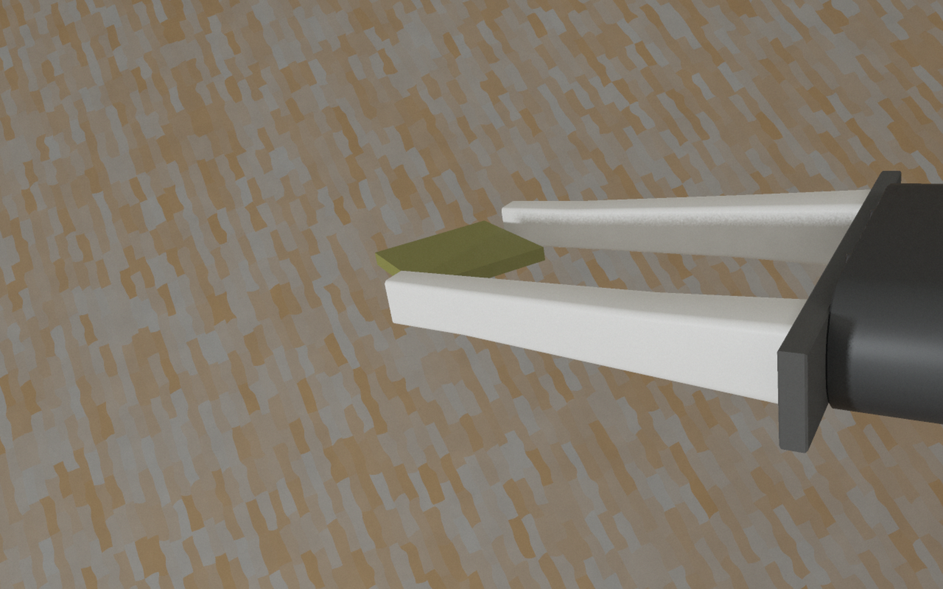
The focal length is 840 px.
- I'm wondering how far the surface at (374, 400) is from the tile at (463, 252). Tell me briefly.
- The surface at (374, 400) lies at a distance from the tile at (463, 252) of about 1.10 m.
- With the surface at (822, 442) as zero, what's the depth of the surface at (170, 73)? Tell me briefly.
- Relative to the surface at (822, 442), the surface at (170, 73) is further back by 0.39 m.
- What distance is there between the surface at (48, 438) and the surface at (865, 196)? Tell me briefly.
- Measured in 3D, the distance from the surface at (48, 438) to the surface at (865, 196) is 1.44 m.
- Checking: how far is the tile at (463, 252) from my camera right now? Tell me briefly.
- The camera is separated from the tile at (463, 252) by 0.29 m.
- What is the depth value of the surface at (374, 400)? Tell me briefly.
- Along the camera's viewing axis, the surface at (374, 400) is 1.37 m out.
